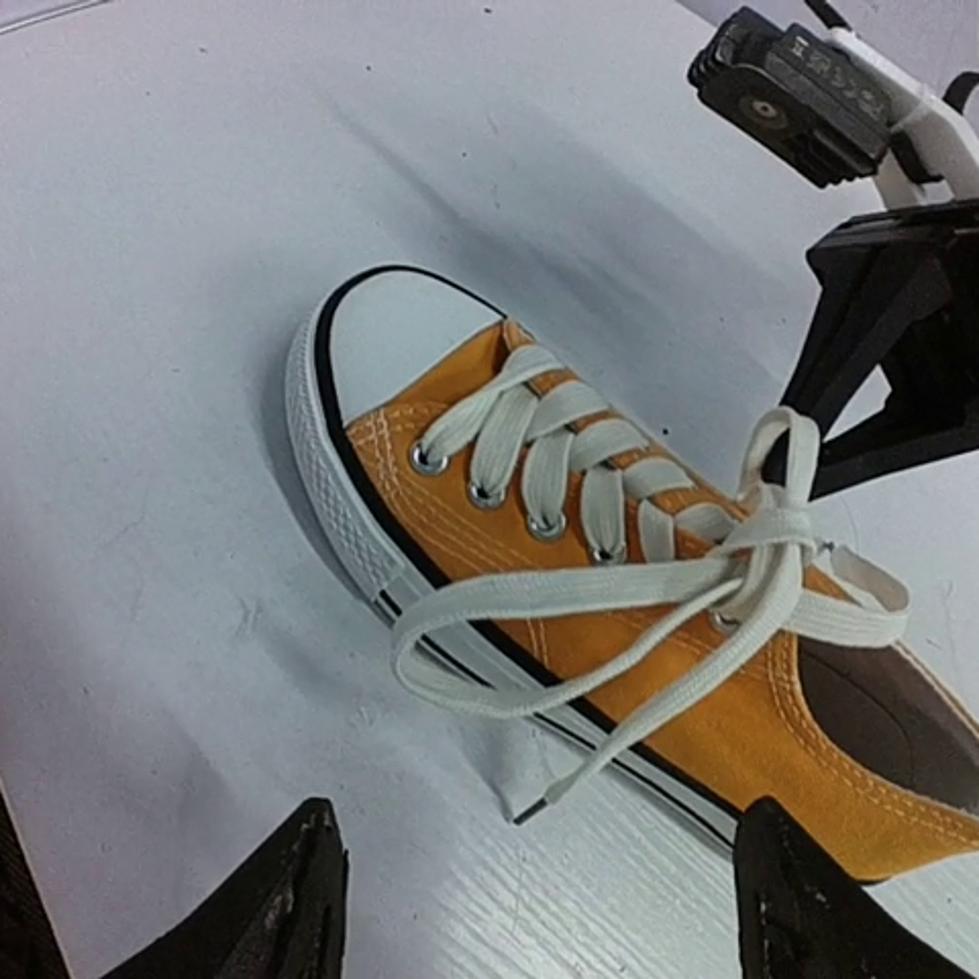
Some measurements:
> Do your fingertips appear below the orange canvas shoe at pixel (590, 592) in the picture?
yes
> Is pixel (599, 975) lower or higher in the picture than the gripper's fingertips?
lower
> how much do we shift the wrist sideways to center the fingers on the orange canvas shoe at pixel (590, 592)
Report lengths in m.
right 0.008
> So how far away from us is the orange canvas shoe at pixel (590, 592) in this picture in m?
0.139
